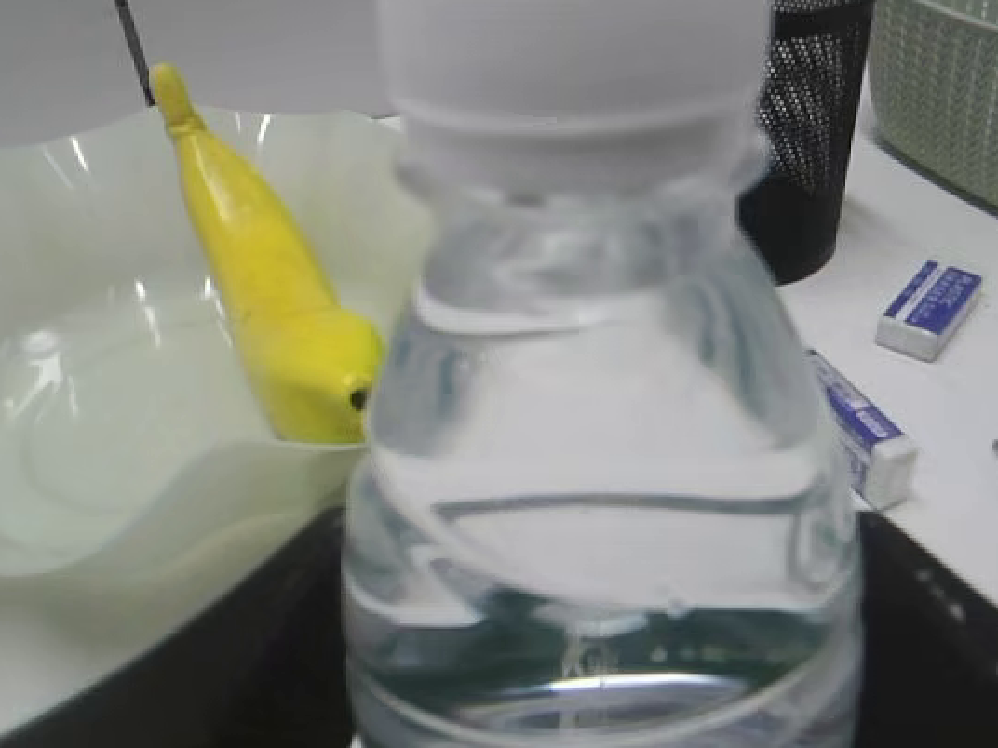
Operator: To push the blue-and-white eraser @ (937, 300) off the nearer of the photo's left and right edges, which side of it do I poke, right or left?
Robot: left
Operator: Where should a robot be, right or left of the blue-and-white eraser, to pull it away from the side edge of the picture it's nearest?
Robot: left
